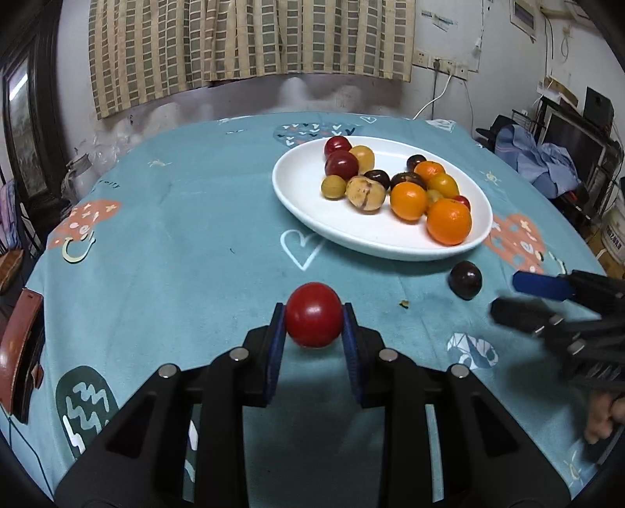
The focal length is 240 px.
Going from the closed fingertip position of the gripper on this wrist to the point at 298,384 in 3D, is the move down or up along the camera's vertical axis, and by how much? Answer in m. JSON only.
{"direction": "down", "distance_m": 0.047}

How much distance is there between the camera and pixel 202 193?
275mm

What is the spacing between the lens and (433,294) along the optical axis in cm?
17.4

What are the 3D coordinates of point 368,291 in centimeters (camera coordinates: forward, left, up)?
(17.9, -4.3, -3.3)

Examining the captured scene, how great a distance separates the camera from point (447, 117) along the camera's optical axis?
0.978 metres

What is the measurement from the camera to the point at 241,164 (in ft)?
1.083

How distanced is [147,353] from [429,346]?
0.659 ft

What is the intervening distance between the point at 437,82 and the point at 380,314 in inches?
49.05

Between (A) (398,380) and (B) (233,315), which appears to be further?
(B) (233,315)

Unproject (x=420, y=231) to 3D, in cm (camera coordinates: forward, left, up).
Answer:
(22.5, -10.9, 1.7)

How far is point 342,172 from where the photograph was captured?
260 mm

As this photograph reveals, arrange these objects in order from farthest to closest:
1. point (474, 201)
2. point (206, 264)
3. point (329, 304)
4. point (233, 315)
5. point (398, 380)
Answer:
point (474, 201) > point (206, 264) > point (233, 315) > point (329, 304) > point (398, 380)

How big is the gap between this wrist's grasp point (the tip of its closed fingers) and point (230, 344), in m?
0.063

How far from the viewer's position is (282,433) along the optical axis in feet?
0.345

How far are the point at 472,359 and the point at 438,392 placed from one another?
4.14 inches

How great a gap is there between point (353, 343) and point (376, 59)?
0.995 meters

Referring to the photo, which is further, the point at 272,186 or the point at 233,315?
the point at 272,186

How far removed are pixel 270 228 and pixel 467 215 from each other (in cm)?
19.1

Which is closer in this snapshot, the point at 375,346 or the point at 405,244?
the point at 375,346

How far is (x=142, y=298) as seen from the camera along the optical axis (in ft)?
0.533

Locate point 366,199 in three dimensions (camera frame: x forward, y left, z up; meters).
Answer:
(0.225, -0.053, 0.047)

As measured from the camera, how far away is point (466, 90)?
34.00 inches

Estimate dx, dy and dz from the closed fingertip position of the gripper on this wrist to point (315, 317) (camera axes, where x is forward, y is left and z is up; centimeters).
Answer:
(-2.8, -0.2, 0.4)

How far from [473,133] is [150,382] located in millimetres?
1536

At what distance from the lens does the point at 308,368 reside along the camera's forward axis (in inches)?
5.35

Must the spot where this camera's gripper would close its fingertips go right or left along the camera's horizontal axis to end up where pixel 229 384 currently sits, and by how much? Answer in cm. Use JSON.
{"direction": "left", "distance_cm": 2.5}

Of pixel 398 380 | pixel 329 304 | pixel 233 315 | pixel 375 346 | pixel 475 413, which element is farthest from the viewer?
pixel 233 315
